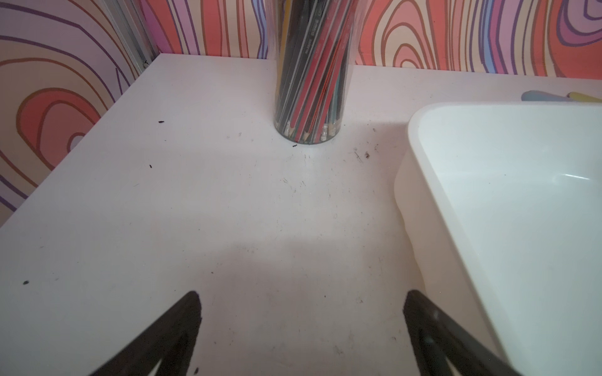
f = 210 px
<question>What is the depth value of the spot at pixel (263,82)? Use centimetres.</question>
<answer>Estimated at 31.1 cm.</answer>
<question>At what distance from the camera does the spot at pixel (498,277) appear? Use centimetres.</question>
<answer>It's roughly 15.6 cm from the lens.</answer>
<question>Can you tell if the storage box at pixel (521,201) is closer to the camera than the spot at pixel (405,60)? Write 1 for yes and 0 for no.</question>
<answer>1</answer>
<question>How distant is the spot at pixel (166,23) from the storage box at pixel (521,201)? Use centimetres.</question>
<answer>I get 52.1 cm.</answer>
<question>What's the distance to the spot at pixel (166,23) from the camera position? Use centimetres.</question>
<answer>Maybe 34.1 cm.</answer>
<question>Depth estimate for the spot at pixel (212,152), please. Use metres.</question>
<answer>About 0.225 m from the camera.</answer>
